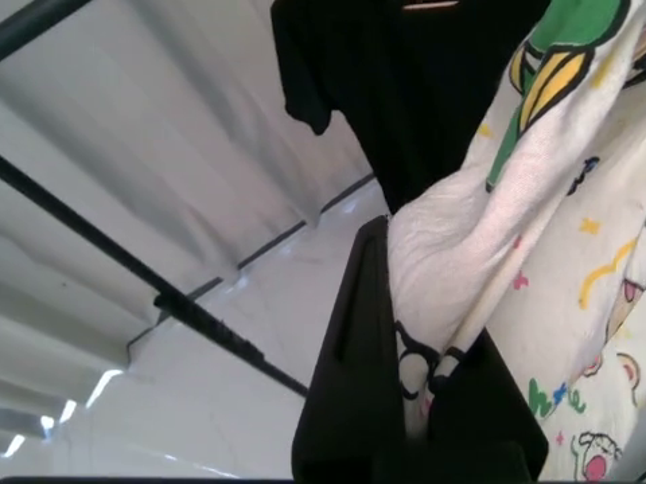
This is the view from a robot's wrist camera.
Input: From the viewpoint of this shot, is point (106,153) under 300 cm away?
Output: yes
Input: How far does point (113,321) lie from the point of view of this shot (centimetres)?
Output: 171.8
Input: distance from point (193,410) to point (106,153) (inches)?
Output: 33.9
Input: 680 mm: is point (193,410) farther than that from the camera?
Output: yes
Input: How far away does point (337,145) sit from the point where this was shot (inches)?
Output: 63.6
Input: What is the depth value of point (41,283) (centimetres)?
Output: 149.0
